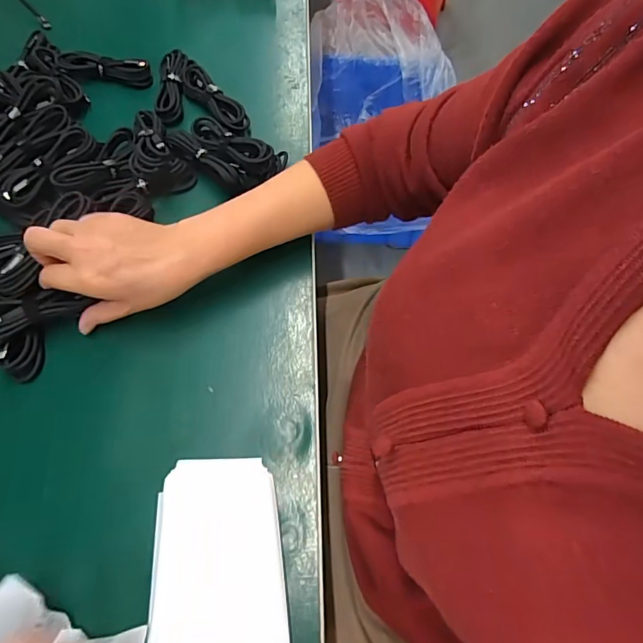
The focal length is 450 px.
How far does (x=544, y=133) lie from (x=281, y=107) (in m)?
0.39

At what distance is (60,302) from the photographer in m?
0.39

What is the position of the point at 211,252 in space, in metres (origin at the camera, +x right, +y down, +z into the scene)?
(-0.092, -0.059, 0.372)

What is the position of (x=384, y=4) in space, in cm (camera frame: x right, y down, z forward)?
(20.0, -100.6, 132.6)

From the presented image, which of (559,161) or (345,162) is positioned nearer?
(559,161)

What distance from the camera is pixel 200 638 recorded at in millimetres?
334

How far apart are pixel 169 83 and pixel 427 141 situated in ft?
1.16

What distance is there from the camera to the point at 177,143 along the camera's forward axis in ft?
1.53

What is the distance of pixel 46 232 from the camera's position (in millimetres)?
351

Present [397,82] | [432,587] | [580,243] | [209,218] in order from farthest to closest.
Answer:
[397,82]
[209,218]
[432,587]
[580,243]

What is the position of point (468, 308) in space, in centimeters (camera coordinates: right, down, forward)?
(7.7, -0.8, 23.7)

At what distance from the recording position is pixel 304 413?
39.3 cm

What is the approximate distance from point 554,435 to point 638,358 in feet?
0.15

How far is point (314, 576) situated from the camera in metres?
0.35

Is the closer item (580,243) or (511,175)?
(580,243)

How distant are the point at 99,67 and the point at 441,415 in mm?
570

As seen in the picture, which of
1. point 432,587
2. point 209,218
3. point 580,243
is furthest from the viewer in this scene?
point 209,218

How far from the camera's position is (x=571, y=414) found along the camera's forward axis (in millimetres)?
193

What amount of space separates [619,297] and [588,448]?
0.199ft

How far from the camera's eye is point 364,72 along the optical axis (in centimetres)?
134.5

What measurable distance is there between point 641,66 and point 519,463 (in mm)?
184

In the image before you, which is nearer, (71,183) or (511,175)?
(511,175)

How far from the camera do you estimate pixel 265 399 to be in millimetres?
398
